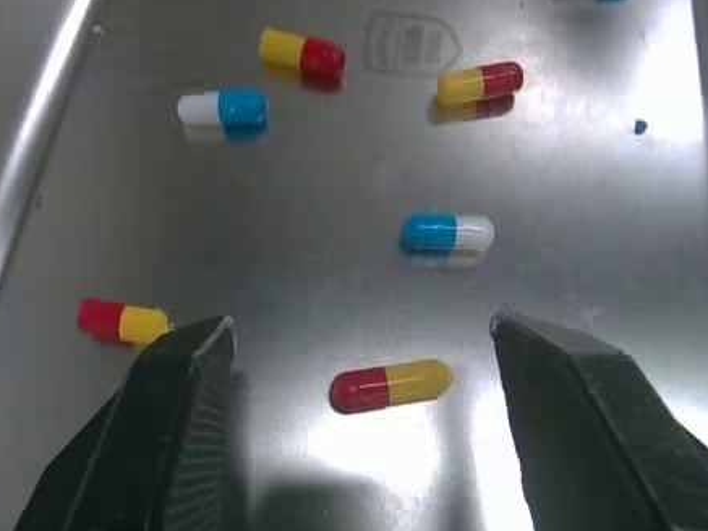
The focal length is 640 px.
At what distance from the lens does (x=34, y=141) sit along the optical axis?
0.478 feet

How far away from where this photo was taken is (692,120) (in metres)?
0.148

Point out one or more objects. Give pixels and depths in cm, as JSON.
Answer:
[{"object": "red-yellow capsule", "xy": [392, 384], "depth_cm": 12.0}]

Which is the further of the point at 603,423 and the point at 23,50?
the point at 23,50

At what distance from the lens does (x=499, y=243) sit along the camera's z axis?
0.136 metres

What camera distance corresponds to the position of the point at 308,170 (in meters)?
0.144

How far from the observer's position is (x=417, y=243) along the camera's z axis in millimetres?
133

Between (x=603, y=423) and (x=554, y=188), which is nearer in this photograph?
(x=603, y=423)

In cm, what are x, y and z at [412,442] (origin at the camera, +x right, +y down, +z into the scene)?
(1.1, 3.3, 11.9)

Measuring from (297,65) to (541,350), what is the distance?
9.6cm

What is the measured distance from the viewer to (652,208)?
13.9 cm

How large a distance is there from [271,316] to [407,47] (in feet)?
0.251

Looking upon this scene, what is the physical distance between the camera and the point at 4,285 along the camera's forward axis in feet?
0.429

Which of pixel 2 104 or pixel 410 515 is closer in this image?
pixel 410 515

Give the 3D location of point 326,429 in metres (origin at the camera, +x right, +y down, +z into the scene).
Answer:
(-0.005, 0.031, 0.120)

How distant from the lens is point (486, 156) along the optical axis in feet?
0.477

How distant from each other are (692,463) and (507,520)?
0.056m

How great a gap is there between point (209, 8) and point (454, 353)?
10.8 centimetres
